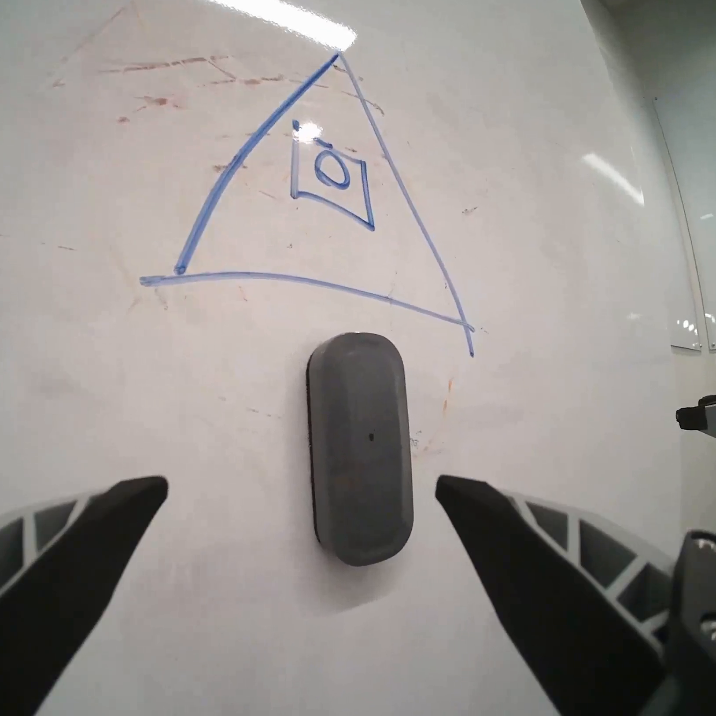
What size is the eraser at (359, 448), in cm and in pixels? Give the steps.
True span ≈ 12.3 cm
Edge pixels: (352, 332), (366, 565)
Span in the image = √((366 - 352)² + (565 - 332)²) = 233 px
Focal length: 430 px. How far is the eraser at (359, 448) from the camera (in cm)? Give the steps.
Depth = focal length × true span / span in the image = 430 × 12.3 / 233 = 22.7 cm
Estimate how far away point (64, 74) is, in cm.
19.1
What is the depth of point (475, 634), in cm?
28.1
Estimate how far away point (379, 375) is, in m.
0.234
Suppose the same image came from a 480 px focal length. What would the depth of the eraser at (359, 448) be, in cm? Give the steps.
Depth = focal length × true span / span in the image = 480 × 12.3 / 233 = 25.3 cm
